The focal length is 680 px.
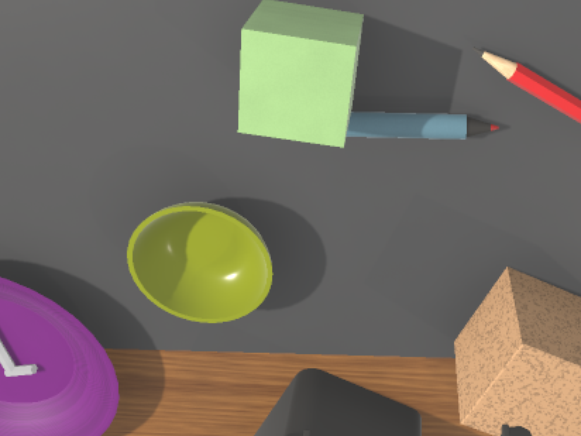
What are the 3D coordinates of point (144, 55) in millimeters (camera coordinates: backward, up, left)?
(-367, 85, 74)

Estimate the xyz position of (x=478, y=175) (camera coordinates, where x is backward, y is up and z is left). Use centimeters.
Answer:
(-37.3, 2.4, -10.6)

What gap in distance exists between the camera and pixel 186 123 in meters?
0.39

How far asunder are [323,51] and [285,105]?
0.03 metres

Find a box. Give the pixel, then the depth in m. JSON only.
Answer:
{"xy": [543, 366], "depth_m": 0.351}

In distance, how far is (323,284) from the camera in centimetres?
43.1

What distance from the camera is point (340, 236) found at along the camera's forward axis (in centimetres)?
41.0

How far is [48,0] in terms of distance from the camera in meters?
0.36

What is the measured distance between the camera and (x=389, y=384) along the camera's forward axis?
47.1 centimetres

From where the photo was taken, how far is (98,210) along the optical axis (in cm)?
42.6

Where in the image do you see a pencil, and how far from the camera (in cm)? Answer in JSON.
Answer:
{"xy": [557, 98], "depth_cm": 33.1}

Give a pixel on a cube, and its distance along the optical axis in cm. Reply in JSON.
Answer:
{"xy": [298, 72], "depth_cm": 30.5}

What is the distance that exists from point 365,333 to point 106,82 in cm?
21.9

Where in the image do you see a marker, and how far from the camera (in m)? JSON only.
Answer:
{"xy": [415, 126], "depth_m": 0.349}

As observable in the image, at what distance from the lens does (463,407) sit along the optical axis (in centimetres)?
38.8

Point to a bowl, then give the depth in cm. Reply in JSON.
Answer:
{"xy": [200, 263], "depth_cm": 43.1}

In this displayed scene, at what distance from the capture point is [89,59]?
37.4 centimetres
